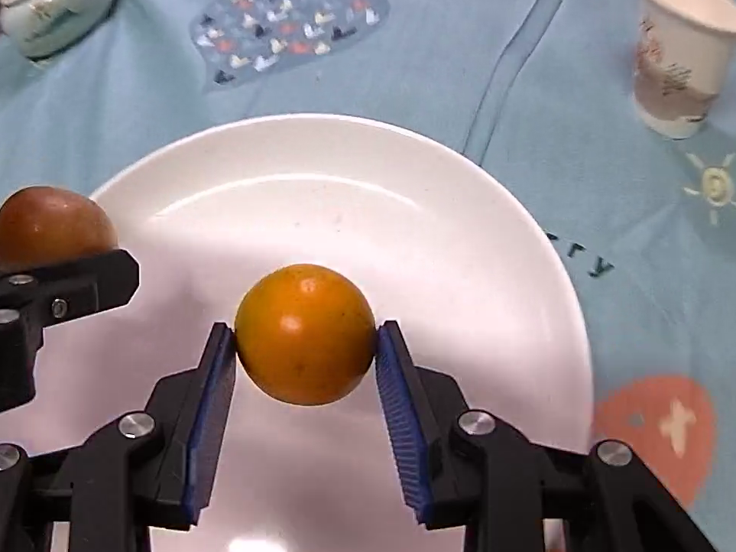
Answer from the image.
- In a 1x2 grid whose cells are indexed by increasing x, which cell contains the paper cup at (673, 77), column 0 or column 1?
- Column 1.
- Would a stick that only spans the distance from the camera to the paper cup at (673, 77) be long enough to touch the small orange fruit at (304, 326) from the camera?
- Yes.
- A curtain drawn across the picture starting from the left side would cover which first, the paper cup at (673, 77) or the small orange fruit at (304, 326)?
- The small orange fruit.
